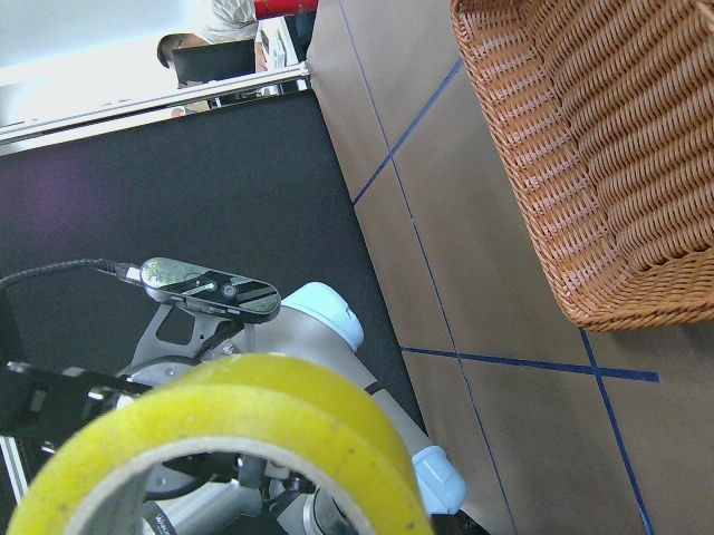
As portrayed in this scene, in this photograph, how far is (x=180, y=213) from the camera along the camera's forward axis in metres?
1.316

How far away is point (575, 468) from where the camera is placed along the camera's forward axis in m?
0.675

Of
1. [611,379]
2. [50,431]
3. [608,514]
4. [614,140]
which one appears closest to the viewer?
[50,431]

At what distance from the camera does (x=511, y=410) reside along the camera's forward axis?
811 mm

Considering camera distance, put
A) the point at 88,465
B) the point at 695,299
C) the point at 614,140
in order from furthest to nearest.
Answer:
1. the point at 614,140
2. the point at 695,299
3. the point at 88,465

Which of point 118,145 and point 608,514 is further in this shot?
point 118,145

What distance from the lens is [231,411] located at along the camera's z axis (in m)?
0.096

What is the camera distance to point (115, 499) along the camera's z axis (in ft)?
0.351

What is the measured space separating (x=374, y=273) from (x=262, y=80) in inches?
22.86

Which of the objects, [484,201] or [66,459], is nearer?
[66,459]

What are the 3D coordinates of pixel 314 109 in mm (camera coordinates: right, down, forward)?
(-120, -424, 1400)

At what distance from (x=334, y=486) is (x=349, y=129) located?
1.159 metres

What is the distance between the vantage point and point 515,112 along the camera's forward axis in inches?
19.50

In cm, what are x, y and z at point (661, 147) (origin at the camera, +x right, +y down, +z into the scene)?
(23.2, -9.1, 39.5)

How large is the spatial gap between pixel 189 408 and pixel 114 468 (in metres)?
0.019

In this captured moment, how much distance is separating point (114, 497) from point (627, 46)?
0.445m

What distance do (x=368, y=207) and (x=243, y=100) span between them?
1.517 ft

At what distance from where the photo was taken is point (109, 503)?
0.104m

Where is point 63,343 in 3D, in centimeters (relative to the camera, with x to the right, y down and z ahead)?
(-69.9, 18.5, 122.0)

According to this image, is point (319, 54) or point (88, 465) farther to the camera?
point (319, 54)

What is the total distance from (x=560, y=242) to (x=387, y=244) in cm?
71.7

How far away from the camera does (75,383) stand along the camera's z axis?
0.290 meters

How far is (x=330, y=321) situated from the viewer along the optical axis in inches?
18.87
